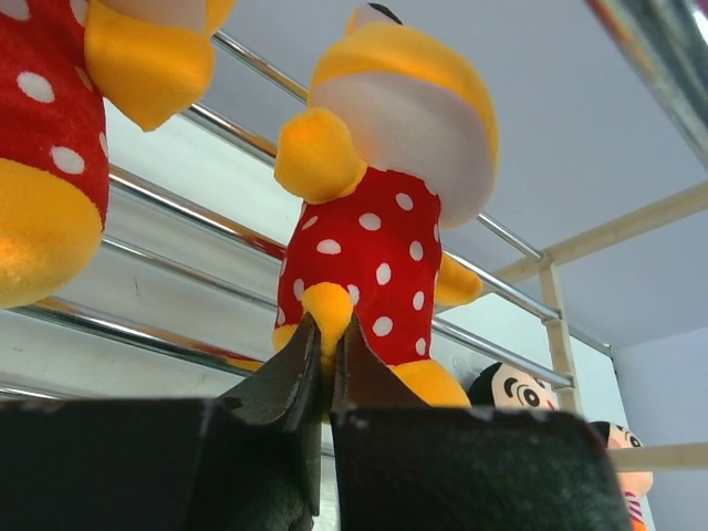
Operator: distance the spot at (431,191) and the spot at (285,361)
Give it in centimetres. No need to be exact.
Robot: 11 centimeters.
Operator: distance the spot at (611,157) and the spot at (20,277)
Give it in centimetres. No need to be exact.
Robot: 55 centimeters.
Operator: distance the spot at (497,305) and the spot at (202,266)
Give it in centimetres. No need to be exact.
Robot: 48 centimeters.
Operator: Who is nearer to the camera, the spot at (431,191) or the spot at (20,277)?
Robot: The spot at (20,277).
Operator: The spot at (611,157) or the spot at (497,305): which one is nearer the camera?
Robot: The spot at (611,157).
